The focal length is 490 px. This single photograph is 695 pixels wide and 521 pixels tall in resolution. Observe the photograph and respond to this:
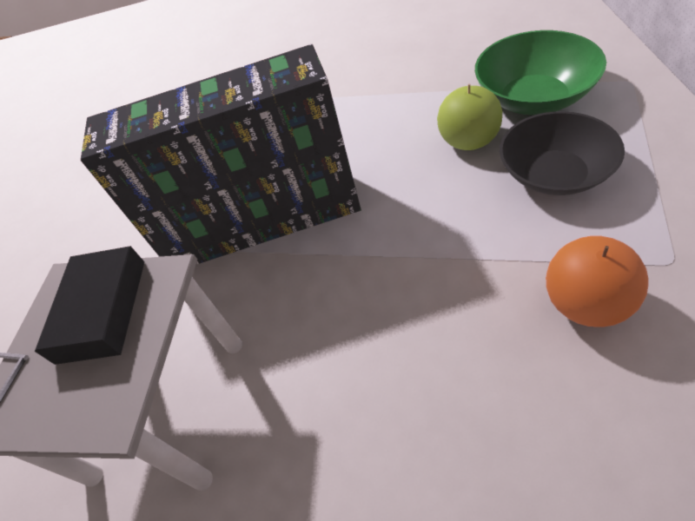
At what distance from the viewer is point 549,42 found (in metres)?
0.573

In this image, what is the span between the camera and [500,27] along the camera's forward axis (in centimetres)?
66.8

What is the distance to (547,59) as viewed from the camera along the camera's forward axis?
57.8cm

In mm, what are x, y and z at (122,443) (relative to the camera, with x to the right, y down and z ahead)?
(-128, 104, 281)

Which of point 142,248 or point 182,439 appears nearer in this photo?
point 182,439

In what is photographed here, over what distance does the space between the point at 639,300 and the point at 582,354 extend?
5.9 cm

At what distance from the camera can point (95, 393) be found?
0.999ft

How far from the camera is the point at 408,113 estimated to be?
59.5 centimetres

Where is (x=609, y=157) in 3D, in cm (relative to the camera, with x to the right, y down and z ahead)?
(24.7, -9.7, 46.6)

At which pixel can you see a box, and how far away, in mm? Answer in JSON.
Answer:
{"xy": [92, 306], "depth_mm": 320}

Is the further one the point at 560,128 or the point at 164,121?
the point at 560,128

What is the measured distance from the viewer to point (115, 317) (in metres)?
0.318

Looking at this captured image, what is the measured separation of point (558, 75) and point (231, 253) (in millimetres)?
423

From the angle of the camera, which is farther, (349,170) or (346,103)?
(346,103)

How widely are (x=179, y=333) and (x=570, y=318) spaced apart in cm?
34.1

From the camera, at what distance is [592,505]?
319 millimetres

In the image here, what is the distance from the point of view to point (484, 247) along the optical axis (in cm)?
45.6

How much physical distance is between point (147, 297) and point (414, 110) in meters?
0.393

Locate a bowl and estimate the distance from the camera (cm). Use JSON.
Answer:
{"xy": [561, 152], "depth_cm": 50.3}
